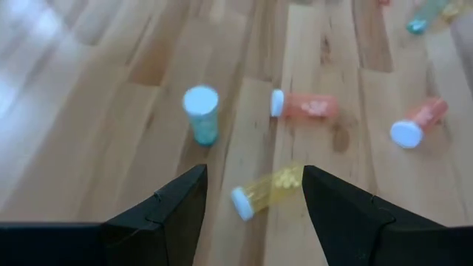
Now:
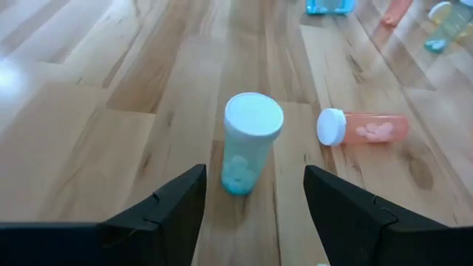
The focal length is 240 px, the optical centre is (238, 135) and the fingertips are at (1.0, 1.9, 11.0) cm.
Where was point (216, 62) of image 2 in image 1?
[208, 43]
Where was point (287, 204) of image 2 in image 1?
[236, 153]
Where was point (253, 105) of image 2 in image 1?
[201, 95]
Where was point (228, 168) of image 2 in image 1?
[197, 129]
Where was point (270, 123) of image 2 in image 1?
[208, 106]
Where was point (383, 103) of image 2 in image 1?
[336, 83]
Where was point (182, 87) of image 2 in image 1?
[180, 65]
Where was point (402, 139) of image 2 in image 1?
[334, 115]
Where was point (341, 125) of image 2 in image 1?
[281, 104]
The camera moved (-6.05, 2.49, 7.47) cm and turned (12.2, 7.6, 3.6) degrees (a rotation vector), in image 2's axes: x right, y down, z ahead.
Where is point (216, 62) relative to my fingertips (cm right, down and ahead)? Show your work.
Same point in image 1: (208, 43)
Lens distortion: small
Without the rotation = (208, 43) rotated by (-12.2, -7.6, -3.6) degrees = (173, 99)
Parallax in x = 173 - 216 = -43 px
Pixels from centre = 173 - 238 = -65 px
Depth = (focal length * move right - pixels from centre * move ahead) / parallax = (240 * (-6.05) - (-65) * 7.47) / (-43) = (-1452 - (-485.55)) / (-43) = -966.45 / (-43) = 22.5 cm
Right of the camera = (x - centre x) * depth / focal length = (216 - 238) * 22.5 / 240 = -2.1 cm
Down from the camera = (y - centre y) * depth / focal length = (62 - 135) * 22.5 / 240 = -6.8 cm
From the fingertips = (right, down, depth) - fingertips = (-2.1, -6.8, 22.5) - (1.0, 1.9, 11.0) = (-3.1, -8.7, 11.5) cm
Would closing now pinch that exact spot? no
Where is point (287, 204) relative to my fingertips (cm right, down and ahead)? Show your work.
Same point in image 1: (236, 153)
Lens distortion: small
Without the rotation = (236, 153) rotated by (-12.2, -7.6, -3.6) degrees = (206, 208)
Parallax in x = 206 - 287 = -81 px
Pixels from centre = 206 - 238 = -32 px
Depth = (focal length * move right - pixels from centre * move ahead) / parallax = (240 * (-6.05) - (-32) * 7.47) / (-81) = (-1452 - (-239.04)) / (-81) = -1212.96 / (-81) = 15.0 cm
Right of the camera = (x - centre x) * depth / focal length = (287 - 238) * 15.0 / 240 = 3.1 cm
Down from the camera = (y - centre y) * depth / focal length = (204 - 135) * 15.0 / 240 = 4.3 cm
From the fingertips = (right, down, depth) - fingertips = (3.1, 4.3, 15.0) - (1.0, 1.9, 11.0) = (2.1, 2.4, 4.0) cm
Would closing now pinch that exact spot? no
